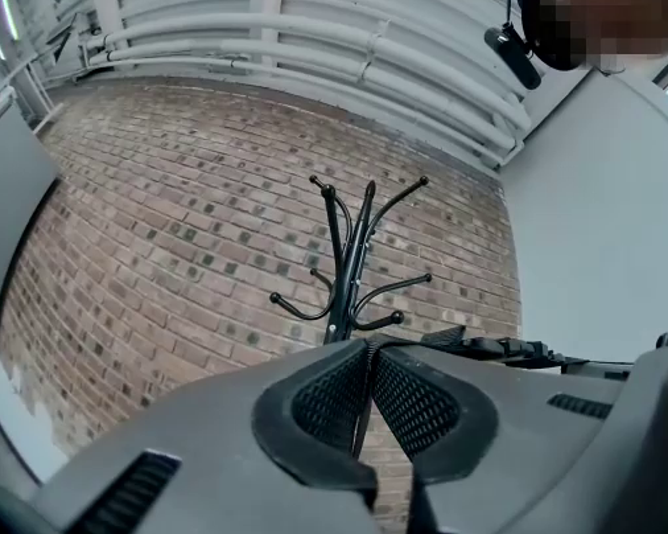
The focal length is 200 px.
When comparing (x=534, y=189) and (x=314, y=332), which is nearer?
(x=314, y=332)

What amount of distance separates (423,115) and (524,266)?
3.419ft

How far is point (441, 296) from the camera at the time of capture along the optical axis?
2.353 feet

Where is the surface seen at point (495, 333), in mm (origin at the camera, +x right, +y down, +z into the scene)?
(700, 320, 699)

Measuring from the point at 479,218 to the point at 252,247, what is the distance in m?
1.12

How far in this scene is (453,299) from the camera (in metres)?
0.72

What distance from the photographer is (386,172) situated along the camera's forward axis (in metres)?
0.88

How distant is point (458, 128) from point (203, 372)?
5.321 ft

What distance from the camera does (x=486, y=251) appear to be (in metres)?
0.83

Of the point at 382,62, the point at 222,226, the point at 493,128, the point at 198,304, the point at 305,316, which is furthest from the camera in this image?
the point at 382,62

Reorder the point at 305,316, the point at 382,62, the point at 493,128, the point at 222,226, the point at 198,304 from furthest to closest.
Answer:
the point at 382,62 > the point at 493,128 > the point at 222,226 > the point at 198,304 > the point at 305,316

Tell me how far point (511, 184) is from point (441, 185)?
637 millimetres

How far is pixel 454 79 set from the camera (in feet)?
1.97

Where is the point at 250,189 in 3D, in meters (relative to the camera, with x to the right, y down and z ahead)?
(-0.338, -0.296, 0.736)

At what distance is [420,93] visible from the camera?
738mm

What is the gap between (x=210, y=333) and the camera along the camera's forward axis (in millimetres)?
573

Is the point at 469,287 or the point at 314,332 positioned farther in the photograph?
the point at 469,287

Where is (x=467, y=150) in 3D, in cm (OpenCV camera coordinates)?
(93.1, -82.1, 106.0)

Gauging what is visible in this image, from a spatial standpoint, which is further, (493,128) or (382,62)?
(382,62)

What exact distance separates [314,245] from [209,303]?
397 millimetres

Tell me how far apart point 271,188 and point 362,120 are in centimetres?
73.0

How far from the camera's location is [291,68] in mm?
836

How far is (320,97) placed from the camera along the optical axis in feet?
3.28
